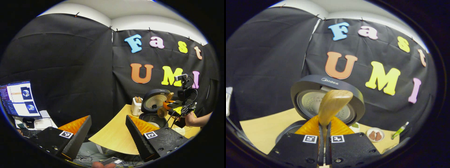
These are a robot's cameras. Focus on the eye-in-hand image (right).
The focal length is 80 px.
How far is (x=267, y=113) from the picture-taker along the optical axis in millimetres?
639

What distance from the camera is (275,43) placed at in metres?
0.54

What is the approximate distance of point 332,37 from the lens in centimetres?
72.1

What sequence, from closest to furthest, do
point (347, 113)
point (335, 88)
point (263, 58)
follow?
point (335, 88)
point (347, 113)
point (263, 58)

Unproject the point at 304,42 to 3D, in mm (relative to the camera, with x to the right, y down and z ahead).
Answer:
(-357, -557, 686)

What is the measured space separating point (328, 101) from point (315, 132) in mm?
54

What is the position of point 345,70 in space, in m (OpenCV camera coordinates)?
(0.080, -0.147, 0.727)

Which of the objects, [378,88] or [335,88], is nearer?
[335,88]

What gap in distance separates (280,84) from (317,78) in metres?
0.82

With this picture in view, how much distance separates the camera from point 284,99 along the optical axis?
2.450 ft

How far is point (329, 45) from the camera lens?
0.74 meters

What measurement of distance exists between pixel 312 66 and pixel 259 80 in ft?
2.49

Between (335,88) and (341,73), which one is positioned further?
(341,73)

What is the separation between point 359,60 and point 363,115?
2.081ft

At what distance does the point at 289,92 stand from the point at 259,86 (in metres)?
0.47

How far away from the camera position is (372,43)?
2.086ft

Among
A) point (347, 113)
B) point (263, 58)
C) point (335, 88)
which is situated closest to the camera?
point (335, 88)

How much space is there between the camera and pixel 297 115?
1.524 ft

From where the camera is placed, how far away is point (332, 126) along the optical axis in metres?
0.09

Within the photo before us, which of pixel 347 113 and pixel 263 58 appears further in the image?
pixel 263 58

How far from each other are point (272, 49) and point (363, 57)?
104.9cm

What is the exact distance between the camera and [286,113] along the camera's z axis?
0.43 metres

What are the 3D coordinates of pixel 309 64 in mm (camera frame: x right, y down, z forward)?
(-308, -252, 777)
